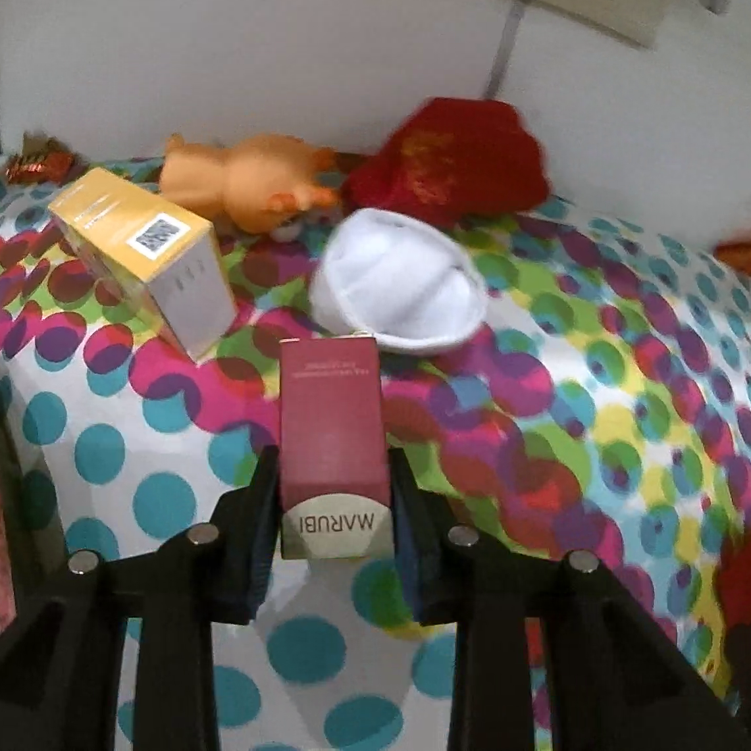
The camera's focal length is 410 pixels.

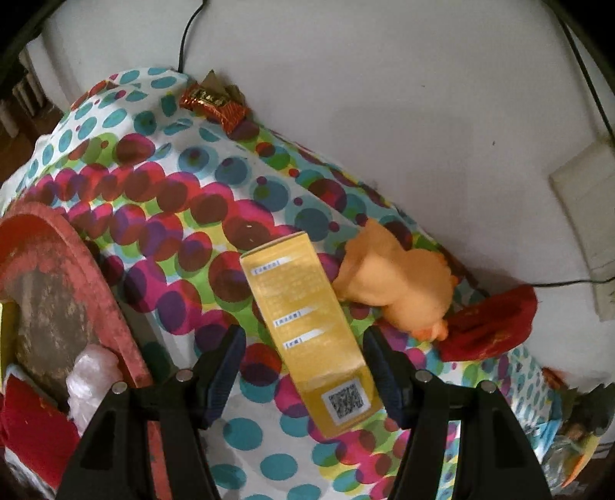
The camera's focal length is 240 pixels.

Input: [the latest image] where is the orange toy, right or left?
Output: right
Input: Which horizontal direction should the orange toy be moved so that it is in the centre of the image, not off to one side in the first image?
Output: right
